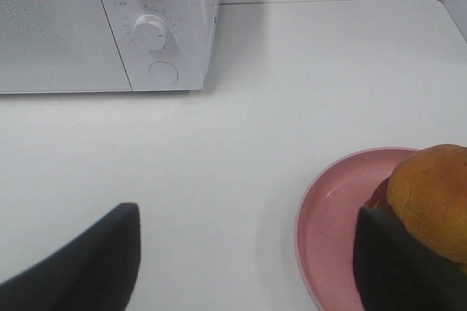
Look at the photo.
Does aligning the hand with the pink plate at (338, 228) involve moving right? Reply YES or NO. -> YES
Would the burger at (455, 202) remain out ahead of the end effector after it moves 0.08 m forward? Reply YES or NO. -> YES
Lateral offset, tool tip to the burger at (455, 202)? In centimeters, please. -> 14.3 cm to the right
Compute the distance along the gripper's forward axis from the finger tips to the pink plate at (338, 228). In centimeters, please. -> 21.6 cm
